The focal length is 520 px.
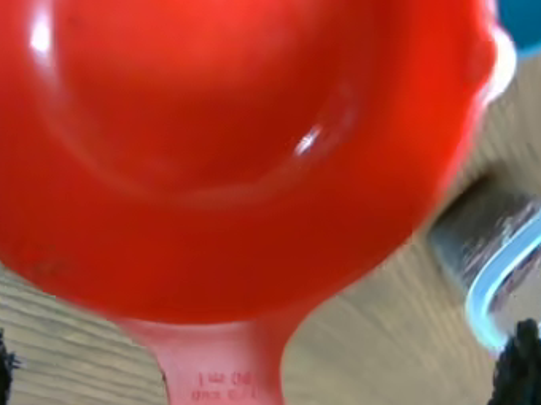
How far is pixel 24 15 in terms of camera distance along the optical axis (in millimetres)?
178

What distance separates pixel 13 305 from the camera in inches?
10.95

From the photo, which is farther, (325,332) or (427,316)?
(427,316)

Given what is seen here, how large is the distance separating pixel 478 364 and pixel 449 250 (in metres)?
0.282

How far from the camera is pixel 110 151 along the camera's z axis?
0.638 feet

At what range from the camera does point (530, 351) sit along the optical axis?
3.61 inches

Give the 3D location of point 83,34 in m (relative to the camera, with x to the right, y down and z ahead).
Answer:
(-0.070, -0.063, 0.188)

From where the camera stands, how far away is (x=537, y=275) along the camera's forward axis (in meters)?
0.473

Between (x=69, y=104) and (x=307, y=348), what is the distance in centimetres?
30.9

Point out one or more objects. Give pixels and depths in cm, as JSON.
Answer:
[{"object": "red scoop", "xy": [180, 80], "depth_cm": 20.0}]

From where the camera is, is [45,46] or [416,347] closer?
[45,46]

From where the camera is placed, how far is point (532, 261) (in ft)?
1.384

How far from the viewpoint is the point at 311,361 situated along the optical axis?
1.461 ft

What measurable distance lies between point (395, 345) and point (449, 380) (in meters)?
0.156

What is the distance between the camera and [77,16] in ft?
0.613

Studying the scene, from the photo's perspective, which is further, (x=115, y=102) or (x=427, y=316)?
(x=427, y=316)

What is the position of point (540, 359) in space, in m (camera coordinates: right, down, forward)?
(0.045, 0.026, 0.089)
